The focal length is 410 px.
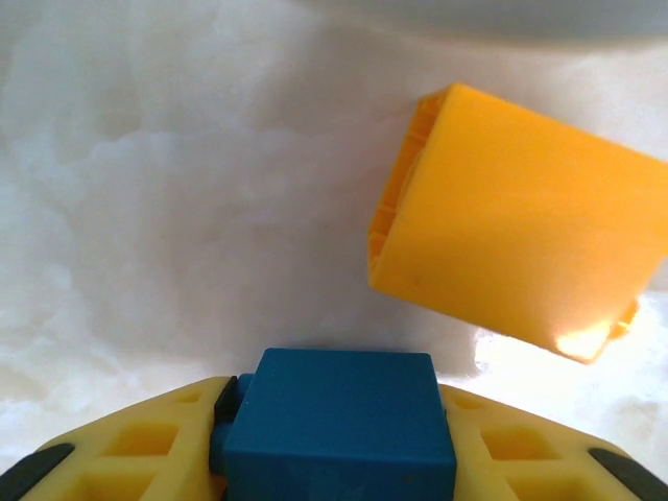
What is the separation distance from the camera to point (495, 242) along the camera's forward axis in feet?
0.197

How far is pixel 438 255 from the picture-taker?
2.41 inches

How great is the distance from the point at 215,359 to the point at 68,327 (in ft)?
0.133

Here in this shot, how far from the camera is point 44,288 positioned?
105 mm

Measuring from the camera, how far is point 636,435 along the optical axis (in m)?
0.105

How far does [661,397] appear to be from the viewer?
0.331 feet

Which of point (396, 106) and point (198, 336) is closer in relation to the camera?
point (396, 106)

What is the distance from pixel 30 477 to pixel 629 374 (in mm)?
123

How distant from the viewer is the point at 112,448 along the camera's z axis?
6.3 centimetres

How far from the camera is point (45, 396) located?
0.116m

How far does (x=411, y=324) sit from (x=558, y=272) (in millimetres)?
44

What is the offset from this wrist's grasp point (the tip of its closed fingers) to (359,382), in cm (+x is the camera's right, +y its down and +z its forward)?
(0.6, -0.7, -0.7)

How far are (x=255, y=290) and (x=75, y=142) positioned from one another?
5.3 cm

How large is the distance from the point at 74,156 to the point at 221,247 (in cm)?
4.0

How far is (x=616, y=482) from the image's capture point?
0.055 meters

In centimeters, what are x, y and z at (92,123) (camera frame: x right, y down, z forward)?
(-5.3, -2.9, 9.1)

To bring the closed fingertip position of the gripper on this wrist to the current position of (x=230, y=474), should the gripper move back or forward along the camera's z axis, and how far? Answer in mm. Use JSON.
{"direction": "back", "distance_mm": 37}

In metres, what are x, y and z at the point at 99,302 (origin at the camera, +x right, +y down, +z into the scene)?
(-0.059, 0.012, 0.105)

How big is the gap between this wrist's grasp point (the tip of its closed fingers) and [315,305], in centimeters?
2.3

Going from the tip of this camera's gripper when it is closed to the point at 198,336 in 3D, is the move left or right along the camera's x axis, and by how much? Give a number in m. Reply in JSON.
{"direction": "left", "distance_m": 0.034}

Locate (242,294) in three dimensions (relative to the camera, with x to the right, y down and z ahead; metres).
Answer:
(-0.021, 0.010, 0.101)

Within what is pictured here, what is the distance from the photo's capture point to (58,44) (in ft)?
0.284

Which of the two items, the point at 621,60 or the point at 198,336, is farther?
the point at 198,336

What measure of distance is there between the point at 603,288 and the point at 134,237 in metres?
0.096
